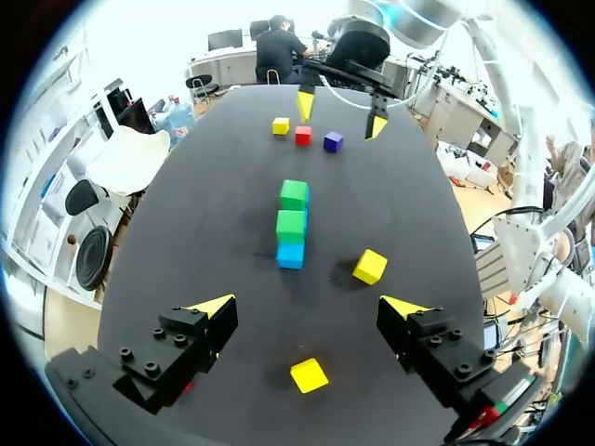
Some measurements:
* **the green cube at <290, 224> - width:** 31 mm.
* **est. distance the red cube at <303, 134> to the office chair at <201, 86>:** 1999 mm.
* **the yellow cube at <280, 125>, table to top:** 31 mm.
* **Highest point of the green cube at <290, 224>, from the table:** 59 mm.
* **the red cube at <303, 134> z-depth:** 365 mm.
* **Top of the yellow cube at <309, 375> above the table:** 31 mm.
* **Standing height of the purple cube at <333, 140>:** 31 mm.
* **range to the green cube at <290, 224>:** 221 mm.
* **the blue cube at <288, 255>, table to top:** 30 mm.
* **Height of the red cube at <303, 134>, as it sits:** 31 mm.
